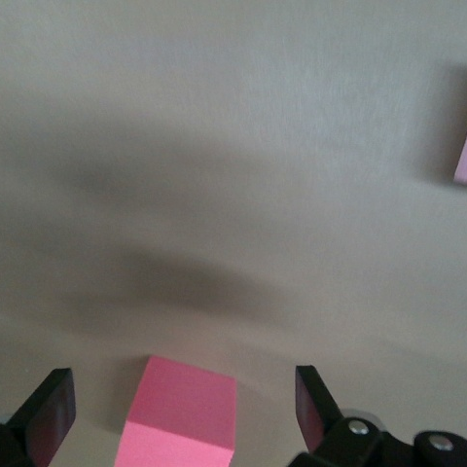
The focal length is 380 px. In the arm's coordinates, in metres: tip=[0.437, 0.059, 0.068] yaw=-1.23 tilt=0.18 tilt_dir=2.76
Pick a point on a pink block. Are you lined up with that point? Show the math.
Pink block: at (181, 420)
Going straight down, the gripper lands at: (206, 300)
Error right in the picture ≈ -0.008 m
Error up in the picture ≈ -0.047 m
Picture right, in the arm's axes = (cos(yaw), sin(yaw)) = (cos(-1.23), sin(-1.23)) = (0.334, -0.942)
Picture up, in the arm's axes = (-sin(yaw), cos(yaw)) = (0.942, 0.334)
Move = error right * picture right + error up * picture up = -0.008 * (0.334, -0.942) + (-0.047) * (0.942, 0.334) = (-0.047, -0.008) m
Goal = tip + move = (0.437, 0.059) + (-0.047, -0.008) = (0.390, 0.051) m
Length of the move = sqrt((-0.047)^2 + (-0.008)^2) = 0.048 m
Lined up (within 0.02 m)? 0.048 >= 0.02, so no
